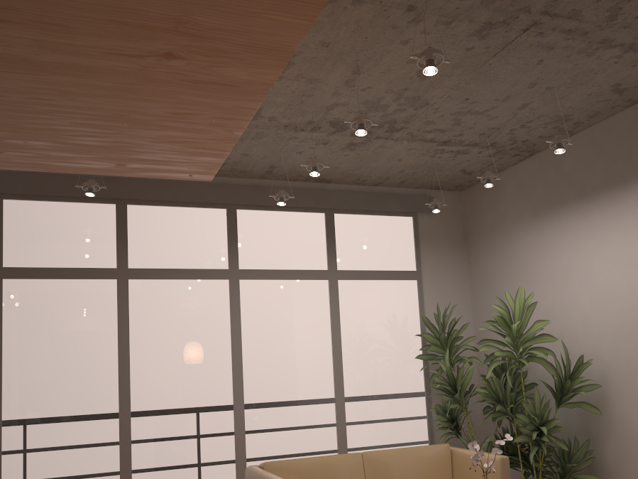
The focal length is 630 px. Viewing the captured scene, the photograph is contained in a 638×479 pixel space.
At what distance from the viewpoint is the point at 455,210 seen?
7035 mm

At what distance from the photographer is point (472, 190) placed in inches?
273

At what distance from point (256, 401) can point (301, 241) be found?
1629 mm

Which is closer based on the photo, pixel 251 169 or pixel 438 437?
pixel 251 169

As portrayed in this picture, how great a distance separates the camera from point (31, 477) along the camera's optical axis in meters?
4.98

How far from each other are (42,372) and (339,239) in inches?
120

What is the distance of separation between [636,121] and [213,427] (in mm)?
4344

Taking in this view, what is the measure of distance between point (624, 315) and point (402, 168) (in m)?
2.41

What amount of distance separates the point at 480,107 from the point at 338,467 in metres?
2.93

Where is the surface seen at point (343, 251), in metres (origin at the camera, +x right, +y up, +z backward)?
(0.25, -0.13, -6.43)

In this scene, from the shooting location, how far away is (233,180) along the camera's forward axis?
6177 mm

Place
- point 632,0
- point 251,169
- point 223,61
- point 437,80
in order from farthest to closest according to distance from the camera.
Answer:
point 251,169, point 437,80, point 632,0, point 223,61

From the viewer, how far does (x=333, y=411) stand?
19.8 feet

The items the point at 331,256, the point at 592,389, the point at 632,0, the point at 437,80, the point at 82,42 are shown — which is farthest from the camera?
the point at 331,256

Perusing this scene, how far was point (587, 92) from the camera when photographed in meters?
4.70

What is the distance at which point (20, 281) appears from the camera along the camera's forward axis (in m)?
5.29

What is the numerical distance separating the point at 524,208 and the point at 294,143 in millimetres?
2369

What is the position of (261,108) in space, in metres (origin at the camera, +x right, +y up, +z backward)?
(-0.42, 0.94, -4.65)

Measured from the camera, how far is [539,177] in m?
5.95

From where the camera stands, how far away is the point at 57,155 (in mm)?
3163

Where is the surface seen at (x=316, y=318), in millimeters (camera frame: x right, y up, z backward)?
(-29, -779, -6170)

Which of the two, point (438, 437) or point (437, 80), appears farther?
point (438, 437)

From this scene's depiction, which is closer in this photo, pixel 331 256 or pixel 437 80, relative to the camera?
pixel 437 80
